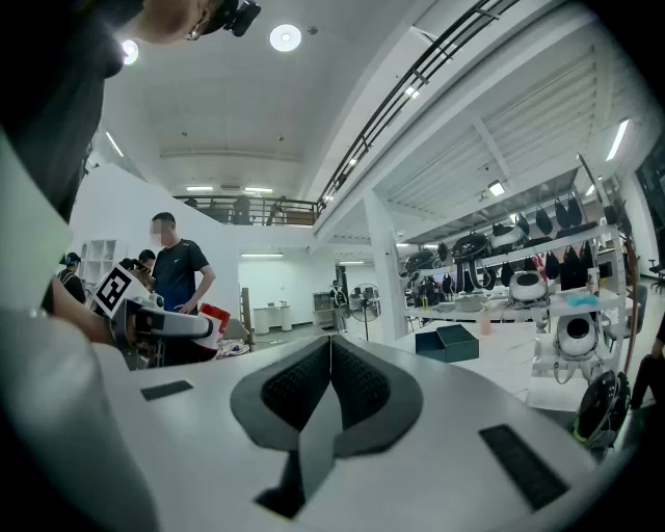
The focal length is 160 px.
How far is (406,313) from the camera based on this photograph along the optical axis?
1666 mm

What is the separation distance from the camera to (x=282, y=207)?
470.6cm

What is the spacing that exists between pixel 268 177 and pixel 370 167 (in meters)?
5.356

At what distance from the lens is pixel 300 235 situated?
4.272 meters

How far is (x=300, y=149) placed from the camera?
4534 millimetres

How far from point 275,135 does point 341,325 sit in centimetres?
626.5

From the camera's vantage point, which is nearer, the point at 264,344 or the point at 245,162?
the point at 264,344

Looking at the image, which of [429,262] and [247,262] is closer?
[429,262]

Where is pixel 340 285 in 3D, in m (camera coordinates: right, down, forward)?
(0.217, 0.765, 5.448)

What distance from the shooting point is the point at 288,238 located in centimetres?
415.6

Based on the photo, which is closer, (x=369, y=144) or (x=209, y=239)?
(x=209, y=239)

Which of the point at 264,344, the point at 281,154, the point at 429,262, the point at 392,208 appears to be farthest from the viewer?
the point at 281,154

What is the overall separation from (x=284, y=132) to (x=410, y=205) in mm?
4158

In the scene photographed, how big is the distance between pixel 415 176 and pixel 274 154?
4.786m

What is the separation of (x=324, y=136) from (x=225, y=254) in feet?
13.318

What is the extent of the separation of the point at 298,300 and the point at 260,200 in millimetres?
3276

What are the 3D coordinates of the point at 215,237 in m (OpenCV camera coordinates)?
(-1.728, -0.379, 1.966)

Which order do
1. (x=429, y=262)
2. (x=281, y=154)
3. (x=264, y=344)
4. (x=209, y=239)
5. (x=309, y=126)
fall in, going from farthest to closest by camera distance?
(x=281, y=154), (x=309, y=126), (x=264, y=344), (x=209, y=239), (x=429, y=262)

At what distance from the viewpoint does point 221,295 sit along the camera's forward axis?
1820mm

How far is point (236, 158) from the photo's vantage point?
4389 mm

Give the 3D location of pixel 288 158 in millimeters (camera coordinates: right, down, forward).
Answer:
(-1629, -3742, 4889)

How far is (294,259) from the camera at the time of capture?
5160mm

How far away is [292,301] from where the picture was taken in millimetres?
4888
